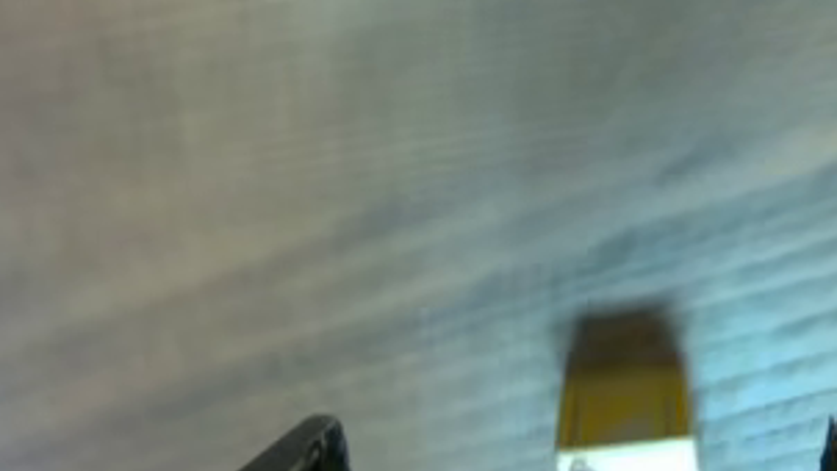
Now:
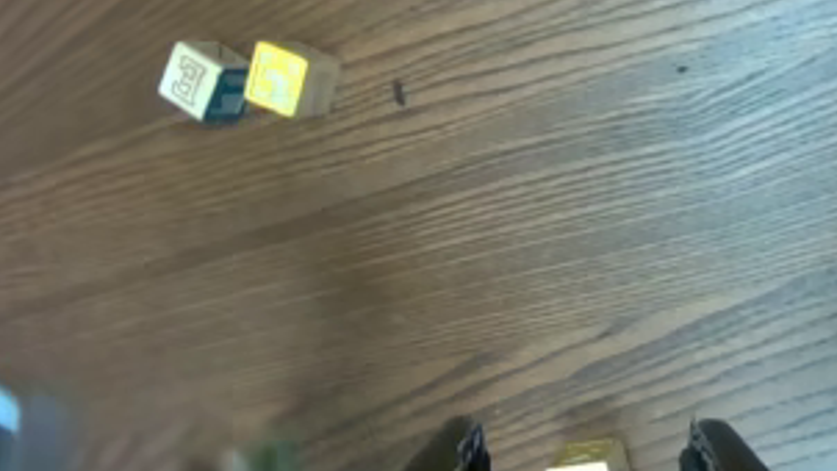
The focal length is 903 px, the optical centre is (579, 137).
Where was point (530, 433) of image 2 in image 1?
[492, 361]
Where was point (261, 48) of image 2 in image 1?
out of view
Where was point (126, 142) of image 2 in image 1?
out of view
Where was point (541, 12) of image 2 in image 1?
out of view
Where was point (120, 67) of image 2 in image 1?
out of view
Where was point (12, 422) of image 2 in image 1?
out of view
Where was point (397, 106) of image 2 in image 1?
out of view
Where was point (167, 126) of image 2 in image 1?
out of view
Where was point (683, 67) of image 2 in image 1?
out of view
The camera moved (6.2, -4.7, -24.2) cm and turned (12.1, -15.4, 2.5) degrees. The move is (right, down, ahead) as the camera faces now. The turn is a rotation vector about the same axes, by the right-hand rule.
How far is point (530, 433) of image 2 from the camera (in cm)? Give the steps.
Match in image 1: (492, 361)
Lens distortion: small
With the camera's turn undone = (492, 361) rotated by (-12.1, 15.4, -2.5) degrees = (756, 582)
Parallax in x = 756 − 530 = 226 px
Pixels from centre = 756 − 579 = 177 px
Depth = (focal length × move right − pixels from centre × move ahead) / parallax = (903 × 6.2 − 177 × (-24.2)) / 226 = (5598.6 − (-4283.4)) / 226 = 9882 / 226 = 43.7 cm
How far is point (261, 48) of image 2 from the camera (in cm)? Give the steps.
Match in image 1: out of view, so can't triangulate
Depth ≈ 42.8 cm
